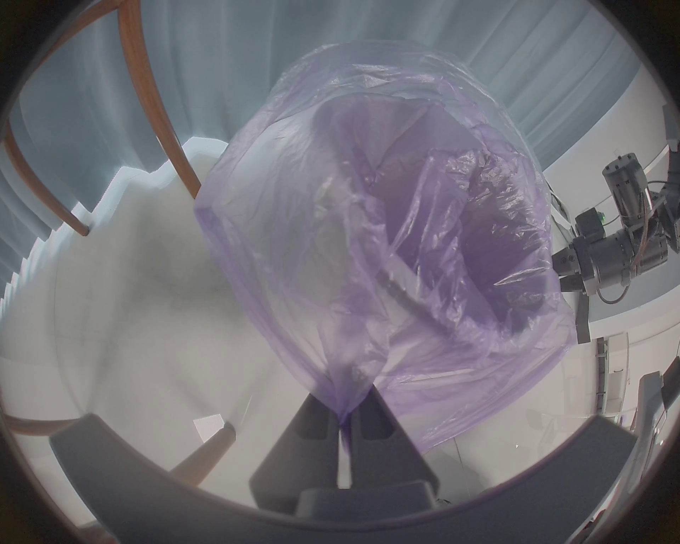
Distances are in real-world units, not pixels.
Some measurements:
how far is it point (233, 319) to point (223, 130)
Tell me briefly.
Approximately 412 mm.

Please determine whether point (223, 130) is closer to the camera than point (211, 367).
No.

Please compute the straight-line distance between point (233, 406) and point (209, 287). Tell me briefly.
The distance is about 208 mm.

